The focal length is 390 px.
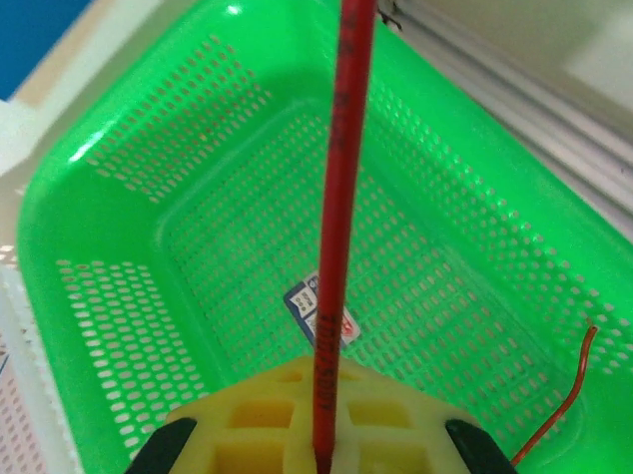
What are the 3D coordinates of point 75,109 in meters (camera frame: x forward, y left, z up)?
(0.282, 0.175, 0.093)

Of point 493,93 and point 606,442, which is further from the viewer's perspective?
point 493,93

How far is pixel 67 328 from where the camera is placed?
0.779 ft

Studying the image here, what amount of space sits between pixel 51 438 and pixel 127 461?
42 mm

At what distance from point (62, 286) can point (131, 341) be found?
0.187 ft

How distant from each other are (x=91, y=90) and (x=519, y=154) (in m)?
0.283

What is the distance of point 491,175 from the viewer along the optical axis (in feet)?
0.563

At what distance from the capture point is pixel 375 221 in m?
0.272

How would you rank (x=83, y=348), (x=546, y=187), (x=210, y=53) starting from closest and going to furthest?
(x=546, y=187) → (x=83, y=348) → (x=210, y=53)

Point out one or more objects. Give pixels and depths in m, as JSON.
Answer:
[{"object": "small card", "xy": [300, 297], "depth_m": 0.280}]

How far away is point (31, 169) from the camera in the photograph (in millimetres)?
294

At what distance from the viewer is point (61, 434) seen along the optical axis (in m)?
0.208

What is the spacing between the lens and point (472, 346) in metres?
0.237

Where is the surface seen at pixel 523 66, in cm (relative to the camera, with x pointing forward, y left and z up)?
(29.4, -15.6, 12.9)

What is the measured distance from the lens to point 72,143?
26.5 centimetres

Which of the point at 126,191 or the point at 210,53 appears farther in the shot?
the point at 126,191

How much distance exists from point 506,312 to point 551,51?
187 millimetres

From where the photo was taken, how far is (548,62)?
0.279 meters
